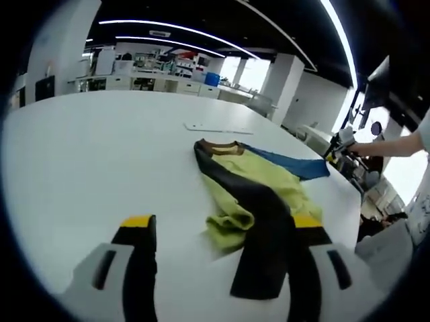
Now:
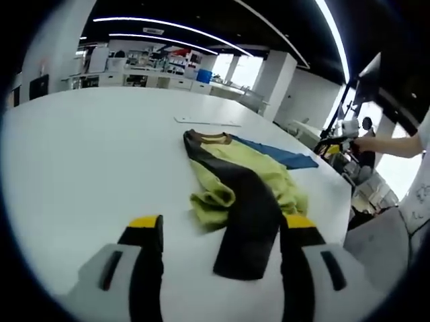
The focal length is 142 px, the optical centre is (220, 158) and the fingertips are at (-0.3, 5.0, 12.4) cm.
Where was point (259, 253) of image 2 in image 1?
[275, 270]
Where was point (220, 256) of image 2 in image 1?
[237, 278]
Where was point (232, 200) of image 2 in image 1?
[251, 223]
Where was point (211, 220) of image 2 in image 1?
[230, 244]
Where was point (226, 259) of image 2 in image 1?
[244, 281]
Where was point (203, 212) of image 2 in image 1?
[221, 236]
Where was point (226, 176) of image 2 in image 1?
[241, 194]
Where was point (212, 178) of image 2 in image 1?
[230, 201]
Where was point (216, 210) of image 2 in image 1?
[233, 232]
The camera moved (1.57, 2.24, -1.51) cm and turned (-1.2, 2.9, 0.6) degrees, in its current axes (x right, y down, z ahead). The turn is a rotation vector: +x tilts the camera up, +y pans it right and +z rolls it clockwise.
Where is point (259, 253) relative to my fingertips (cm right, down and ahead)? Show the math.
Match in image 1: (275, 270)
Lens distortion: too large to triangulate
Estimated depth ~ 14.7 cm
Right of the camera ~ 4.9 cm
Down from the camera ~ 12.2 cm
Offset = (right, down, depth) - fingertips = (4.9, 12.2, 14.7) - (-0.3, 5.0, 12.4) = (5.2, 7.2, 2.3) cm
If I closed now, would that point be between the fingertips? no
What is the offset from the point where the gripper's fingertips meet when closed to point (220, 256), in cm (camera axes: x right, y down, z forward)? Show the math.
Match in image 1: (237, 278)
Lens distortion: too large to triangulate
Estimated depth ~ 14.3 cm
Right of the camera ~ -0.1 cm
Down from the camera ~ 12.1 cm
Offset = (right, down, depth) - fingertips = (-0.1, 12.1, 14.3) - (-0.3, 5.0, 12.4) = (0.2, 7.1, 1.9) cm
If I closed now, would that point be between the fingertips? no
